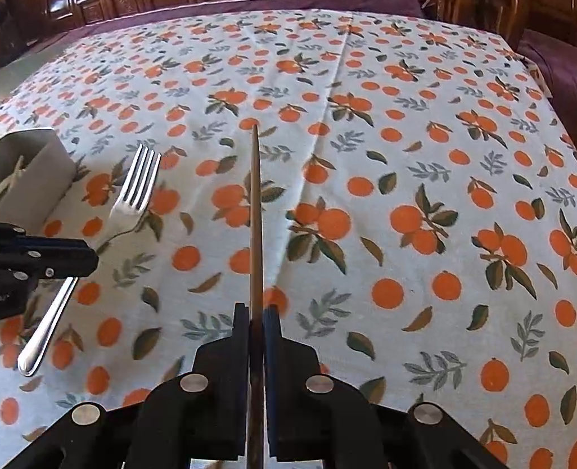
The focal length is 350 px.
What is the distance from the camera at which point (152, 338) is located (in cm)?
19.9

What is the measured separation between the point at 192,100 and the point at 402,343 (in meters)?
0.337

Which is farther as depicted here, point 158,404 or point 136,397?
point 136,397

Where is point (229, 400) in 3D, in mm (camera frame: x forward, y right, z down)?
(75, -13, 40)

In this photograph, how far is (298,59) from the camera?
41.8 centimetres

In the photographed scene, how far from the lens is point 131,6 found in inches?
46.82

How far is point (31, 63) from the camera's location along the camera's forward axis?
2.190ft

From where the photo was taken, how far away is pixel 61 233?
261mm

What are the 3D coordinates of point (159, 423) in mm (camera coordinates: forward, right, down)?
(61, -26, 40)

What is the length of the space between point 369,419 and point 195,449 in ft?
0.126

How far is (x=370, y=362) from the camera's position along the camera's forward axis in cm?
18.3

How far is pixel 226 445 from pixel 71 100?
21.69 inches

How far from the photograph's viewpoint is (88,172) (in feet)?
1.012

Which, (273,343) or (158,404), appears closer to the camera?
(158,404)

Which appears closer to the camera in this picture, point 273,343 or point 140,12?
point 273,343

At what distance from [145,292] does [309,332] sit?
11.3cm

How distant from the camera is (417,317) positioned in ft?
0.646

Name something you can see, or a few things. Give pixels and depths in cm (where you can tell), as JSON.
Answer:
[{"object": "orange-print tablecloth", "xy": [427, 189], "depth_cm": 26.0}, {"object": "brown chopstick", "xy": [255, 211]}]
